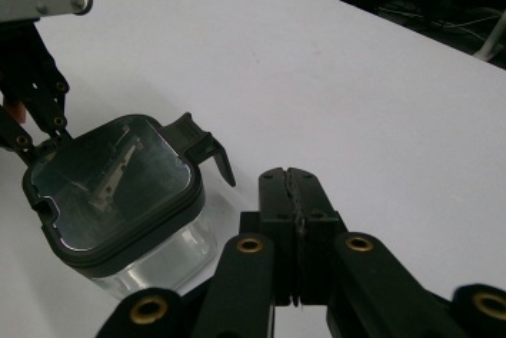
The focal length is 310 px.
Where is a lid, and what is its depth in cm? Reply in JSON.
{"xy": [115, 191], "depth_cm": 14.9}
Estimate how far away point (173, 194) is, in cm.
14.9
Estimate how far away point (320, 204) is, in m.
0.086
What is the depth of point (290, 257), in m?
0.079
